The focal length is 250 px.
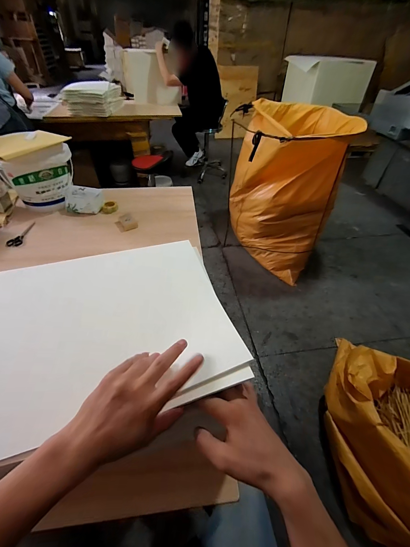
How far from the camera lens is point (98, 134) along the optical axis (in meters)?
2.230

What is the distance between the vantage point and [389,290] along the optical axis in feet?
6.018

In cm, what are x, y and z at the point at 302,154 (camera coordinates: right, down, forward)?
(52.6, -64.2, 132.2)

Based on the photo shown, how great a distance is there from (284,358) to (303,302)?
444 millimetres

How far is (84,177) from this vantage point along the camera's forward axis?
2.535 m

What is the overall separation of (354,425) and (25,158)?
1.607 meters

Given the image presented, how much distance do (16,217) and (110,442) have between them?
3.340 ft

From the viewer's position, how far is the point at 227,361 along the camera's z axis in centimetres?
36.0

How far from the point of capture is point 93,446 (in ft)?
0.890

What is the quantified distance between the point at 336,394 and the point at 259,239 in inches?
42.09

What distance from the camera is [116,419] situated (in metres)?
0.281

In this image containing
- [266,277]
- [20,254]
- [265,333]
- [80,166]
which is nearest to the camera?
[20,254]

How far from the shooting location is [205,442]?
29.6cm

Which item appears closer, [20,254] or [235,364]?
[235,364]

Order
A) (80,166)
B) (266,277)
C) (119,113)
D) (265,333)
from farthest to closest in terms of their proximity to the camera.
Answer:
1. (80,166)
2. (119,113)
3. (266,277)
4. (265,333)

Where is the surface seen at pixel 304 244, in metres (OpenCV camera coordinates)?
(0.698, -0.207, 1.726)

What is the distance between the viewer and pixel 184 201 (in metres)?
1.090

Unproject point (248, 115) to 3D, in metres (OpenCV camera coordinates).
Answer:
(0.285, -1.038, 1.615)

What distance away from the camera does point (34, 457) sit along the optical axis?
0.833ft

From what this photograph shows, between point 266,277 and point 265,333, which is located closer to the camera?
point 265,333

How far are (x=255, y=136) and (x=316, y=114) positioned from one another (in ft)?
2.308

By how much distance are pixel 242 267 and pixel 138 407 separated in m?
1.665

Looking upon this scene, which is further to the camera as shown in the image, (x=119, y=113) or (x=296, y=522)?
(x=119, y=113)
